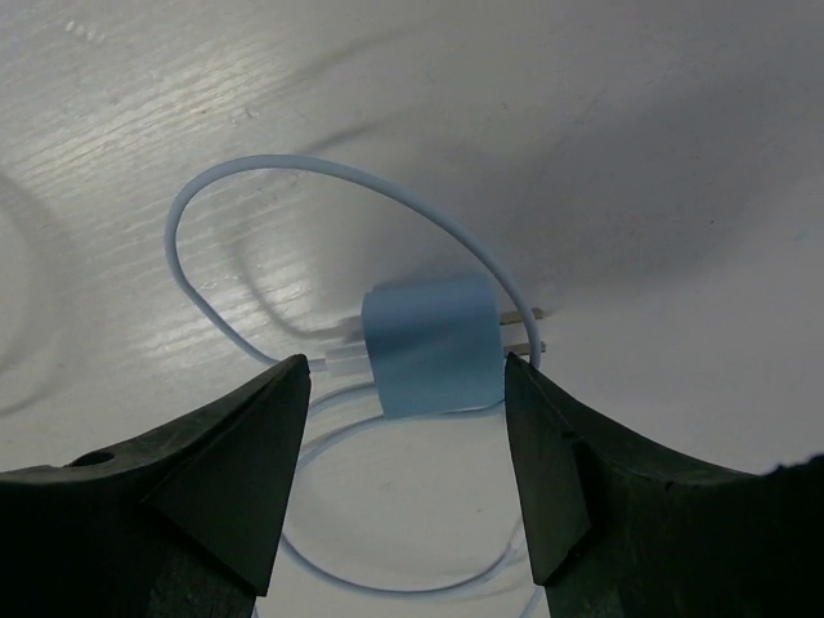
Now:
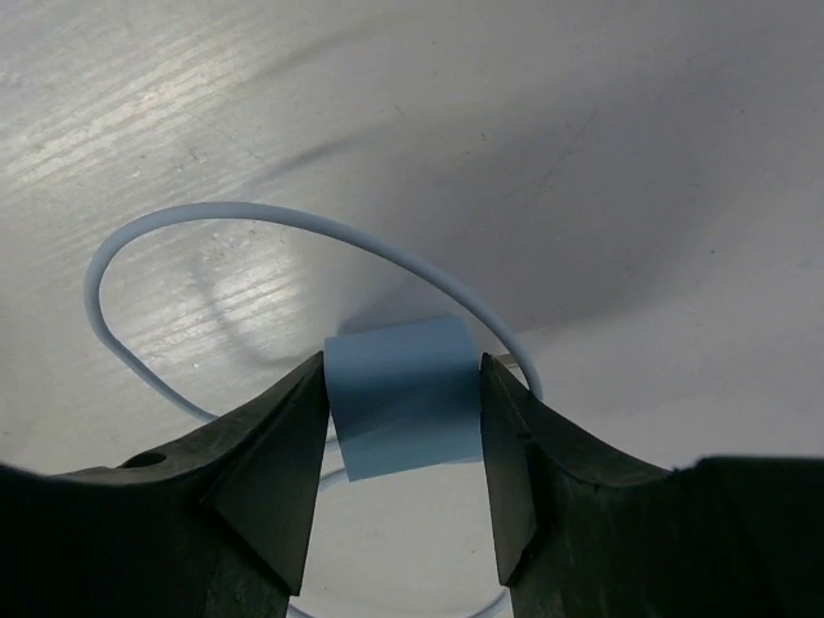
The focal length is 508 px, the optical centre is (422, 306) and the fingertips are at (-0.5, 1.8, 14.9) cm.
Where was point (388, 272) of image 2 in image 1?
[416, 234]
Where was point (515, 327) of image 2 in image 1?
[525, 287]
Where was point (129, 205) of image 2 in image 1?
[189, 155]
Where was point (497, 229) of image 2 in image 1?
[513, 193]
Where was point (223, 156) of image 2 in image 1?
[272, 116]
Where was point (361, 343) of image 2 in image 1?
[392, 298]
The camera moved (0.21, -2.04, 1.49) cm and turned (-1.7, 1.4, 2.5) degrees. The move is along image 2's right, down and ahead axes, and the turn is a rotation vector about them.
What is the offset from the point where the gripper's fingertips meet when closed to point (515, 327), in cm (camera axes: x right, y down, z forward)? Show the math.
In image 1: (525, 287)
Lens distortion: small
Without the rotation = (525, 287) rotated by (1.7, -1.4, -2.5) degrees = (511, 268)
Shift in y = 268 − 327 = -59 px
Pixels from centre = 268 − 306 = -38 px
Depth = (focal length × move down − pixels from centre × move ahead) ÷ shift = (508 × (-2.04) − (-38) × 1.49) ÷ (-59) = (-1036.32 − (-56.62)) ÷ (-59) = -979.7 ÷ (-59) = 16.6 cm
Right of the camera = (x − centre x) × depth ÷ focal length = (515 − 422) × 16.6 ÷ 508 = 3.0 cm
Down from the camera = (y − centre y) × depth ÷ focal length = (327 − 306) × 16.6 ÷ 508 = 0.7 cm
From the fingertips = (right, down, depth) − fingertips = (3.0, 0.7, 16.6) − (-0.5, 1.8, 14.9) = (3.5, -1.1, 1.7) cm
If I closed now, would that point be between the fingertips? no
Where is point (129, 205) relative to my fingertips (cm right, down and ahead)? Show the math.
In image 1: (189, 155)
Lens distortion: small
Without the rotation = (189, 155) rotated by (1.7, -1.4, -2.5) degrees = (165, 147)
Shift in y = 147 − 205 = -58 px
Pixels from centre = 147 − 306 = -159 px
Depth = (focal length × move down − pixels from centre × move ahead) ÷ shift = (508 × (-2.04) − (-159) × 1.49) ÷ (-58) = (-1036.32 − (-236.91)) ÷ (-58) = -799.41 ÷ (-58) = 13.8 cm
Right of the camera ≈ -8.1 cm
Down from the camera ≈ -2.8 cm
From the fingertips = (right, down, depth) − fingertips = (-8.1, -2.8, 13.8) − (-0.5, 1.8, 14.9) = (-7.6, -4.6, -1.1) cm
If I closed now, would that point be between the fingertips? no
